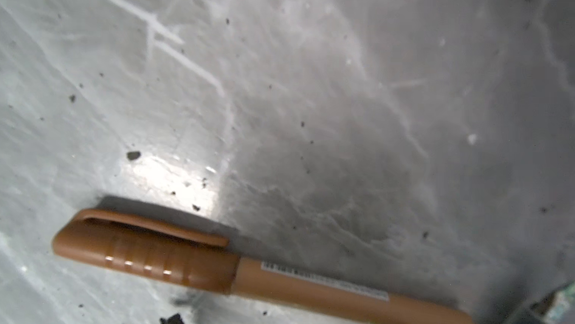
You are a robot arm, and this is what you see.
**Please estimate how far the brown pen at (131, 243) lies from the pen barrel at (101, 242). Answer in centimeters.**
0.9cm.

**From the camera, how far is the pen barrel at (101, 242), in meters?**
0.078m.

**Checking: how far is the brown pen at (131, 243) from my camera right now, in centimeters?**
7.9cm.

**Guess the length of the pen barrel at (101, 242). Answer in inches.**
2.2in.

